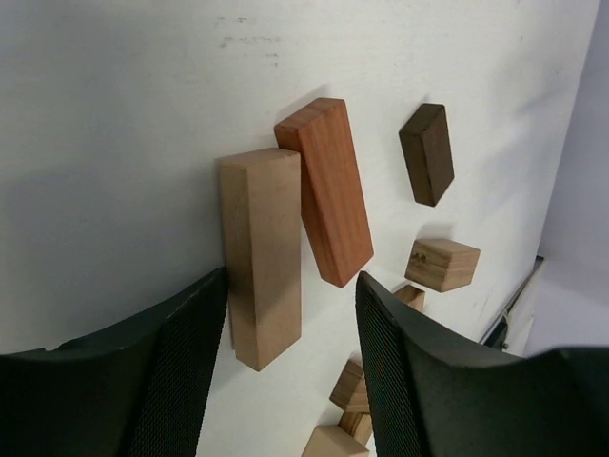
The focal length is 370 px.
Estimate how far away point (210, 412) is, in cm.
16.9
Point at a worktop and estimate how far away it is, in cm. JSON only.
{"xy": [113, 114], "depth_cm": 10.6}
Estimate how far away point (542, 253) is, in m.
0.675
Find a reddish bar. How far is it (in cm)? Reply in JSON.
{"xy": [328, 190], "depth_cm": 16.1}
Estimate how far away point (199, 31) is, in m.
0.117
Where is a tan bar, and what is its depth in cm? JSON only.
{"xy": [258, 248], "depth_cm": 14.1}
